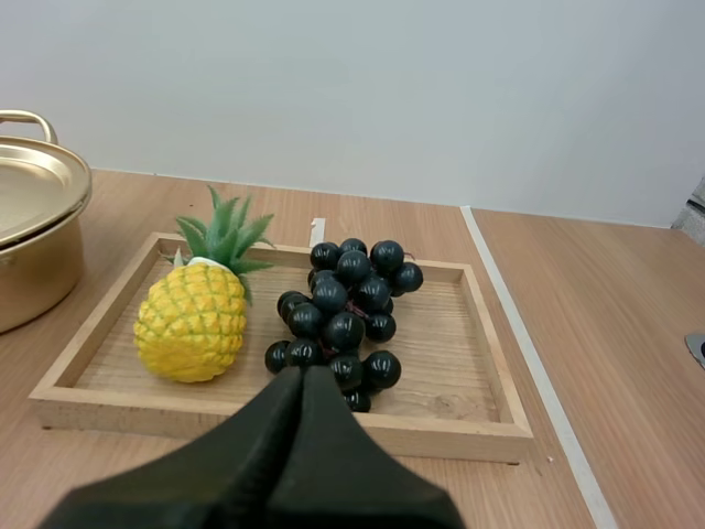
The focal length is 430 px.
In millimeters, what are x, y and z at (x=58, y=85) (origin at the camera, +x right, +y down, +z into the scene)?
(-289, -179, 412)

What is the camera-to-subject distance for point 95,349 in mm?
256

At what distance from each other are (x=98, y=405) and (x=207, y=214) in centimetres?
23.8

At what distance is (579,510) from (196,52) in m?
0.458

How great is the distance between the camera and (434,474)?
22.8 cm

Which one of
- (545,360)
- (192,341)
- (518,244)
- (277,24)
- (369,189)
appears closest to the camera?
(192,341)

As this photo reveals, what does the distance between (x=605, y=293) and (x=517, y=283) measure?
0.083 m

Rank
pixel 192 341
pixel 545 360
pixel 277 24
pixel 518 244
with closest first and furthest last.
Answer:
pixel 192 341
pixel 545 360
pixel 277 24
pixel 518 244

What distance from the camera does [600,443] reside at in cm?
25.6

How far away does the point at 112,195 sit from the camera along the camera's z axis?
425 mm

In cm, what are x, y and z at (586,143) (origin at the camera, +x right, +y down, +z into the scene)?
(24.8, -13.4, 45.4)

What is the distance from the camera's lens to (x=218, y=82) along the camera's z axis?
16.22 inches

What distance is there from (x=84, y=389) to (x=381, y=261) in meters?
0.183

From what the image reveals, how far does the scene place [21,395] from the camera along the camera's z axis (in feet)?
0.782

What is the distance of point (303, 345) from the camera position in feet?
0.749

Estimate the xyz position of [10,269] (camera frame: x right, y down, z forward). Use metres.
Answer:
(-0.199, 0.000, 0.244)

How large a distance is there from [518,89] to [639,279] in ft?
0.723

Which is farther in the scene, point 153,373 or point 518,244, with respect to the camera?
point 518,244

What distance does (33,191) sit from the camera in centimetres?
27.9

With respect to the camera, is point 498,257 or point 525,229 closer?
point 498,257

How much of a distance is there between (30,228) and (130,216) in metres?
0.160

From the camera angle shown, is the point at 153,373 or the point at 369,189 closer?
the point at 153,373

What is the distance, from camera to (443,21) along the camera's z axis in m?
0.383
